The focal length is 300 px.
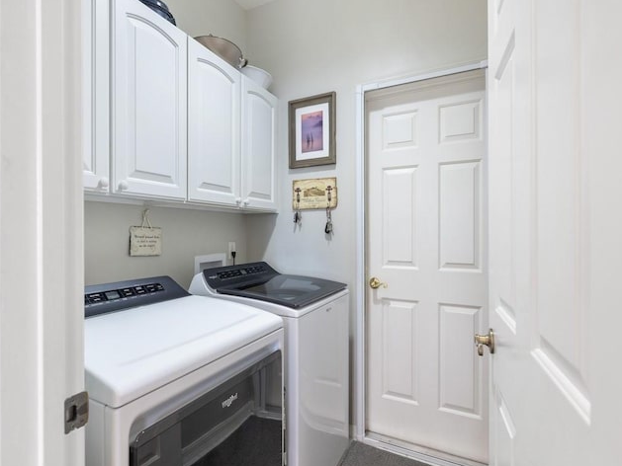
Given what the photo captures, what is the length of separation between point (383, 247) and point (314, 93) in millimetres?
1167

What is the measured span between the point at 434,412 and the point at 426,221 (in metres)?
1.17

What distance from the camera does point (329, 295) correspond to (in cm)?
163

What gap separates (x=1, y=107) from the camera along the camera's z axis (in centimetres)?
42

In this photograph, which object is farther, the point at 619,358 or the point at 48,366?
the point at 48,366

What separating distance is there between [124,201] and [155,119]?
44 centimetres

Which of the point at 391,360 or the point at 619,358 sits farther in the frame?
the point at 391,360

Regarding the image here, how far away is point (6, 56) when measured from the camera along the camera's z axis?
0.42 metres

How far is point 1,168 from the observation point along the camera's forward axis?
1.37ft

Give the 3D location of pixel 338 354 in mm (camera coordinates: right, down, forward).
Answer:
(158, 695, 1697)

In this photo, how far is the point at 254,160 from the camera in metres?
1.88

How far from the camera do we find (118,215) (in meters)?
1.44

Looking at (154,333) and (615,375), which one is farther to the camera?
(154,333)

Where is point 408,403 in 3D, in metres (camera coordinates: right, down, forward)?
(0.63, 1.09, 1.90)

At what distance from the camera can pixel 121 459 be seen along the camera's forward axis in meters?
0.65

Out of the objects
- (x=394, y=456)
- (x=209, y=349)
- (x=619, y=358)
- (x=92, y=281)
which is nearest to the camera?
(x=619, y=358)

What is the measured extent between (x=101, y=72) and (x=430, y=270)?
1.86 meters

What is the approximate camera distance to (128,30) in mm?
1148

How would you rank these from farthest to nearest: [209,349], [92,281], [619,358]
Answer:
[92,281], [209,349], [619,358]

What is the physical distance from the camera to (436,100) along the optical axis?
6.01 ft

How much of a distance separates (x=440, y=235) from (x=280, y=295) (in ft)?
3.46

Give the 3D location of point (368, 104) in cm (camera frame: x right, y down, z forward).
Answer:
(39, -87, 201)

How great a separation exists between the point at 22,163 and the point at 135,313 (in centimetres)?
88
